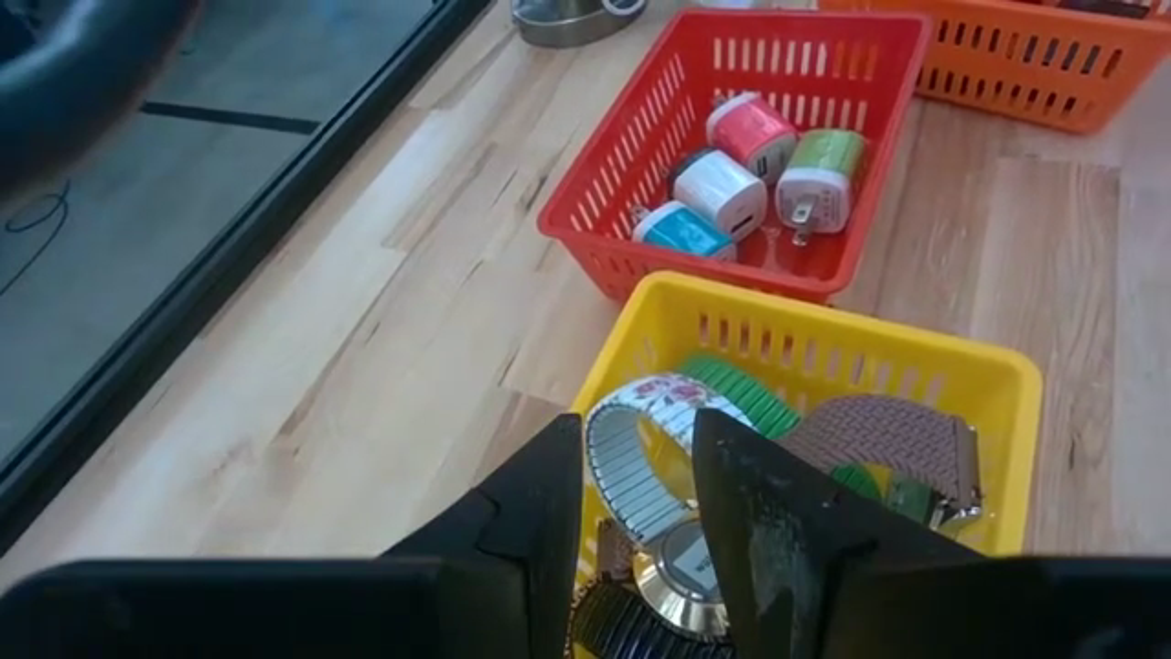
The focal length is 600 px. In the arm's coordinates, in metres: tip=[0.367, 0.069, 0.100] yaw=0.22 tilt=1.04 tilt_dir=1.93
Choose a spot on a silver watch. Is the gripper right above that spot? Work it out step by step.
Silver watch: at (681, 572)
Where the gripper would land: (686, 557)
Gap right in the image ≈ -0.002 m
Gap up in the image ≈ -0.004 m
Image right, in the arm's axes = (cos(yaw), sin(yaw)) = (cos(0.22), sin(0.22)) = (0.976, 0.218)
Image up, in the arm's axes = (-sin(yaw), cos(yaw)) = (-0.218, 0.976)
Move = gap right × image right + gap up × image up = -0.002 × (0.976, 0.218) + (-0.004) × (-0.218, 0.976) = (-0.001, -0.004) m
Goal = tip + move = (0.367, 0.069) + (-0.001, -0.004) = (0.366, 0.065) m
Distance to move = √((-0.001)² + (-0.004)²) = 0.004 m
Lined up (within 0.02 m)? 0.004 < 0.02, so yes
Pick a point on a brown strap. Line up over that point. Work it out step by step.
Brown strap: at (897, 449)
Where the gripper would land: (686, 557)
Gap right in the image ≈ 0.054 m
Gap up in the image ≈ 0.014 m
Image right, in the arm's axes = (cos(yaw), sin(yaw)) = (cos(0.22), sin(0.22)) = (0.976, 0.218)
Image up, in the arm's axes = (-sin(yaw), cos(yaw)) = (-0.218, 0.976)
Move = gap right × image right + gap up × image up = 0.054 × (0.976, 0.218) + 0.014 × (-0.218, 0.976) = (0.050, 0.025) m
Goal = tip + move = (0.367, 0.069) + (0.050, 0.025) = (0.417, 0.094) m
Distance to move = √(0.050² + 0.025²) = 0.056 m
Lined up before the move (within 0.02 m)? 0.056 ≥ 0.02, so no
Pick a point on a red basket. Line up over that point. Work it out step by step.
Red basket: at (623, 156)
Where the gripper would land: (686, 557)
Gap right in the image ≈ -0.009 m
Gap up in the image ≈ 0.173 m
Image right, in the arm's axes = (cos(yaw), sin(yaw)) = (cos(0.22), sin(0.22)) = (0.976, 0.218)
Image up, in the arm's axes = (-sin(yaw), cos(yaw)) = (-0.218, 0.976)
Move = gap right × image right + gap up × image up = -0.009 × (0.976, 0.218) + 0.173 × (-0.218, 0.976) = (-0.046, 0.167) m
Goal = tip + move = (0.367, 0.069) + (-0.046, 0.167) = (0.321, 0.236) m
Distance to move = √((-0.046)² + 0.167²) = 0.173 m
Lined up before the move (within 0.02 m)? 0.173 ≥ 0.02, so no
